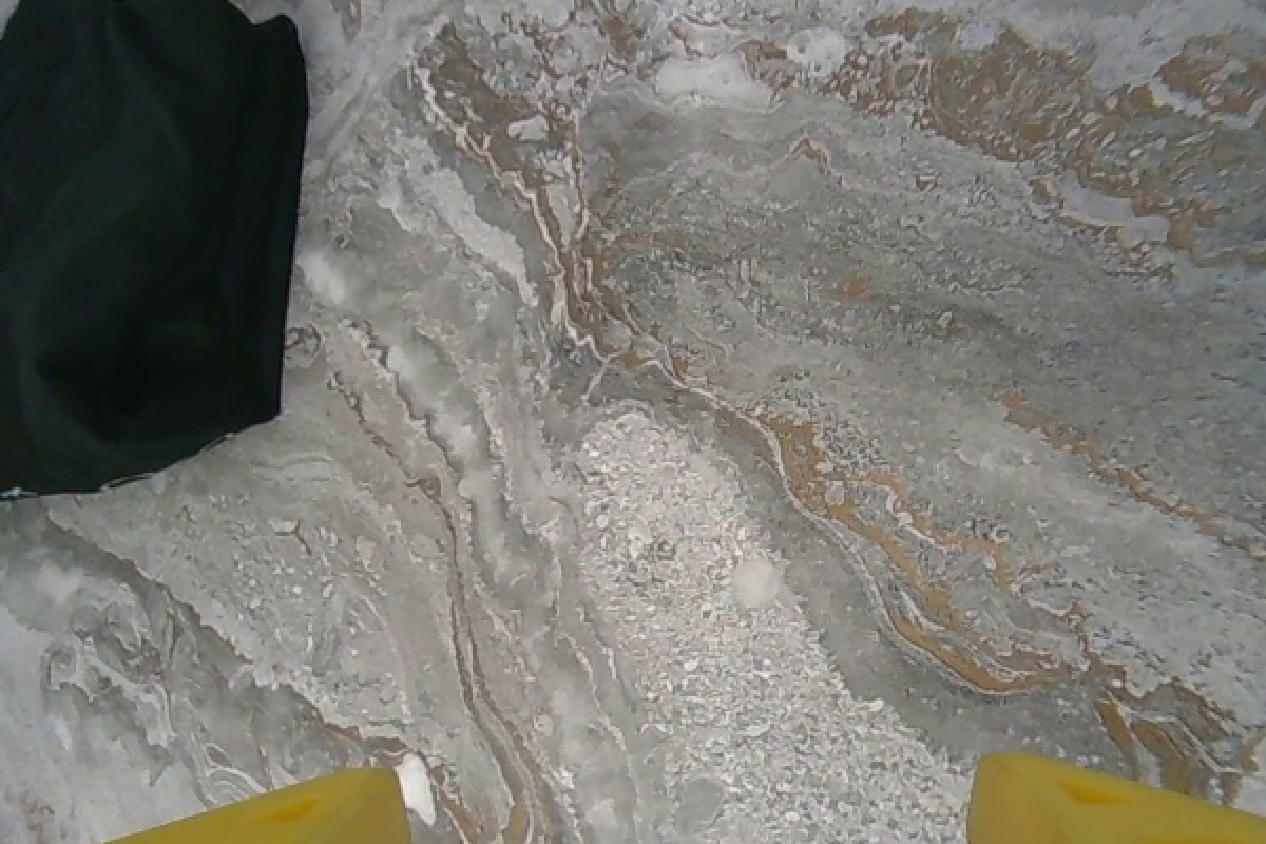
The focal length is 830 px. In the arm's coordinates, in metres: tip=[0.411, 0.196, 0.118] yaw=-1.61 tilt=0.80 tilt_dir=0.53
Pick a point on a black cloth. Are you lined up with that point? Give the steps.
Black cloth: at (152, 108)
Going straight down, the gripper lands at: (905, 730)
Gap right in the image ≈ -0.228 m
Gap up in the image ≈ 0.203 m
Image right, in the arm's axes = (cos(yaw), sin(yaw)) = (cos(-1.61), sin(-1.61)) = (-0.039, -0.999)
Image up, in the arm's axes = (-sin(yaw), cos(yaw)) = (0.999, -0.039)
Move = gap right · image right + gap up · image up = -0.228 · (-0.039, -0.999) + 0.203 · (0.999, -0.039) = (0.212, 0.220) m
New position = tip + move = (0.411, 0.196) + (0.212, 0.220) = (0.623, 0.416) m
Distance to move = √(0.212² + 0.220²) = 0.306 m
Lined up (within 0.02 m)? 0.306 ≥ 0.02, so no
